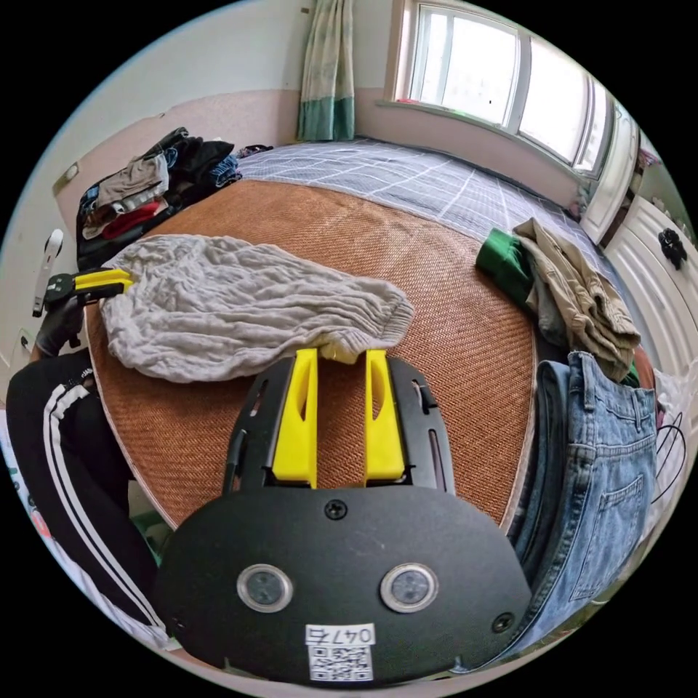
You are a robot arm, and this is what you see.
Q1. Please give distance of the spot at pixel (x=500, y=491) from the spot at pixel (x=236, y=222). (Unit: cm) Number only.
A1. 61.3

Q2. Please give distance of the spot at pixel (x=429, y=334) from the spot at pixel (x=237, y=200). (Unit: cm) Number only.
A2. 59.4

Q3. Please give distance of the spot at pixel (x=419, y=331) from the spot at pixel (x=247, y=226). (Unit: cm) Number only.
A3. 38.8

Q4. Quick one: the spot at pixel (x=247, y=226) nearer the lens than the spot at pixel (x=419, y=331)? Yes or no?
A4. No

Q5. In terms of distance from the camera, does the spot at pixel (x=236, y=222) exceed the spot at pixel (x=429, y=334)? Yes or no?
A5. Yes

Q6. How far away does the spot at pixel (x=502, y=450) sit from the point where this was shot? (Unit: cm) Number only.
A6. 16.3

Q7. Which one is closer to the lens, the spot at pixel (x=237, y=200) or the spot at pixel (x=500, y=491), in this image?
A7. spot at pixel (x=500, y=491)

